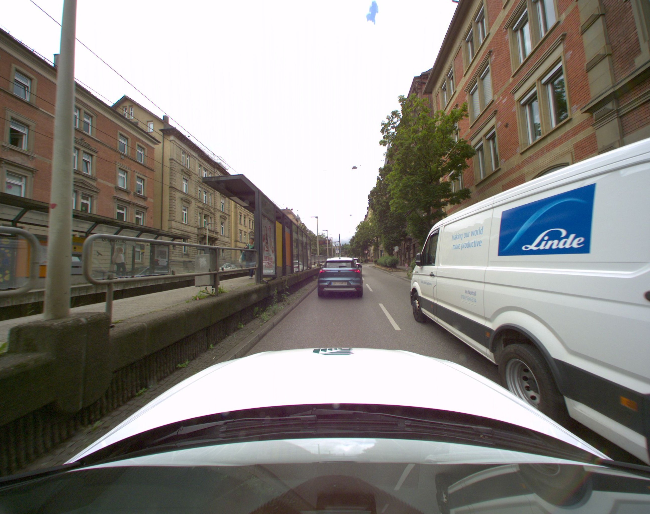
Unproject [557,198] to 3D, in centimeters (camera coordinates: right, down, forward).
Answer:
(189, -46, 202)

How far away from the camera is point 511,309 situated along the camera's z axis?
2.42 meters

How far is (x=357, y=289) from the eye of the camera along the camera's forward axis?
28.5 ft

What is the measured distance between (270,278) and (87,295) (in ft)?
27.7

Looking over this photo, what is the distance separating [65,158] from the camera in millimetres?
2100

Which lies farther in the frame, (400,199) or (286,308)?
(400,199)

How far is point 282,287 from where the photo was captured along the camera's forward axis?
783 centimetres

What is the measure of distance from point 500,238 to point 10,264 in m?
14.5

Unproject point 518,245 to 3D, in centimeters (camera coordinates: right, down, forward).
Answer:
(187, -10, 241)

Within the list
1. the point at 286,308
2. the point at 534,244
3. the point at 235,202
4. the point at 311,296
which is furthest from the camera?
the point at 311,296

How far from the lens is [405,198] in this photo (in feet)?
44.4

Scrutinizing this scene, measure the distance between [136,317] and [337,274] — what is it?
6.42 meters

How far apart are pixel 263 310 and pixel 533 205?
5609 mm

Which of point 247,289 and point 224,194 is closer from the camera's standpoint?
point 247,289

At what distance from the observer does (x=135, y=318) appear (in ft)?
8.96

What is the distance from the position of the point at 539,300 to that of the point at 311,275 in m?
12.5

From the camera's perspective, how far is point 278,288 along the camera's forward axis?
7.44 metres

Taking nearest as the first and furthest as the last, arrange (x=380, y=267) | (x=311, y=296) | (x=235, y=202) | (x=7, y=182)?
1. (x=235, y=202)
2. (x=311, y=296)
3. (x=7, y=182)
4. (x=380, y=267)

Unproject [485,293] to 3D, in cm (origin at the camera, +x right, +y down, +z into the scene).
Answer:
(184, 45, 288)

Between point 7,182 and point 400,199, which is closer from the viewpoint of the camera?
point 400,199

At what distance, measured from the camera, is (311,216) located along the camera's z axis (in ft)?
66.3

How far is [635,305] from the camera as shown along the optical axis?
1.44 m

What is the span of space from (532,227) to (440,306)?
2.33 meters
